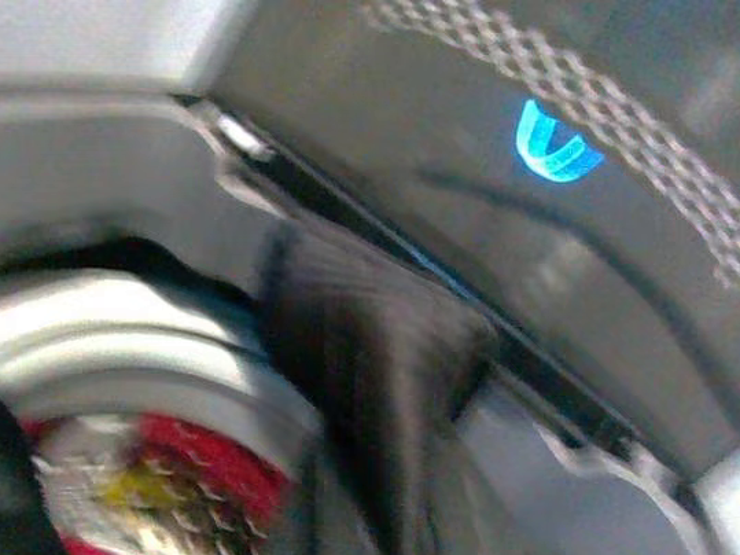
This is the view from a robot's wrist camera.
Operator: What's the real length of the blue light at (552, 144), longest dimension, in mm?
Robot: It's 50 millimeters long.
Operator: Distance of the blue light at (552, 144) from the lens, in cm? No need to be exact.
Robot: Looks like 33 centimeters.
